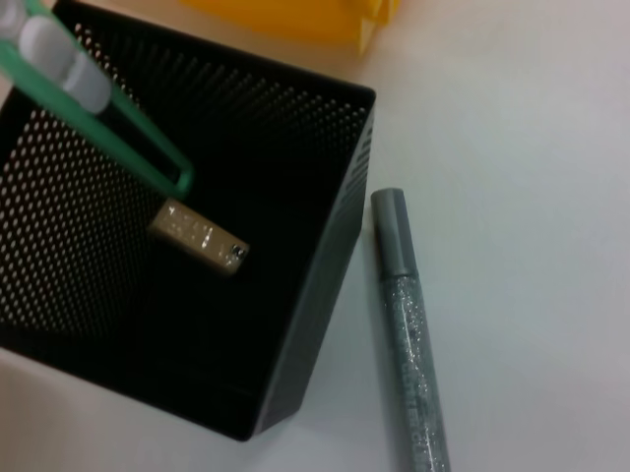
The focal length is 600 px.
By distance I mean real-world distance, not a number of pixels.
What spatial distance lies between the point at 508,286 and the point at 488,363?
1.10 inches

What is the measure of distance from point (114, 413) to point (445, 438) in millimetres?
114

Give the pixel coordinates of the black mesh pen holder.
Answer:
[198, 285]

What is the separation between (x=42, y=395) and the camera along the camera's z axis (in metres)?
0.215

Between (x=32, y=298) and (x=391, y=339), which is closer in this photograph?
(x=32, y=298)

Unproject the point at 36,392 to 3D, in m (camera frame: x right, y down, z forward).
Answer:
(-0.097, 0.055, 0.216)

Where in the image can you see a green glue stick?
(99,118)

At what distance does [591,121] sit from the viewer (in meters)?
0.225

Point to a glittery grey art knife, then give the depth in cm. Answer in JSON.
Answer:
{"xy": [410, 325], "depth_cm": 20.6}

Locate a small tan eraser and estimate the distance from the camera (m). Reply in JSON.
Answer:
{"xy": [202, 237], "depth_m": 0.199}

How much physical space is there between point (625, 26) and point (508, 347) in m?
0.134

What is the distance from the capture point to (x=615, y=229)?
0.215 meters

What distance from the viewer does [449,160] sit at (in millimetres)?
226

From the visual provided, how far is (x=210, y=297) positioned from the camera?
21.7 centimetres

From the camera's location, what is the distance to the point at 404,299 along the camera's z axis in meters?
0.207

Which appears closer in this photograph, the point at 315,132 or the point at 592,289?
the point at 315,132

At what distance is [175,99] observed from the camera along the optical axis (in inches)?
7.10

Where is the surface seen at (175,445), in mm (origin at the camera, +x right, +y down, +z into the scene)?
(-46, 72, 209)

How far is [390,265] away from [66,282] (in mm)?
106

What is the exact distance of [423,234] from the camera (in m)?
0.220
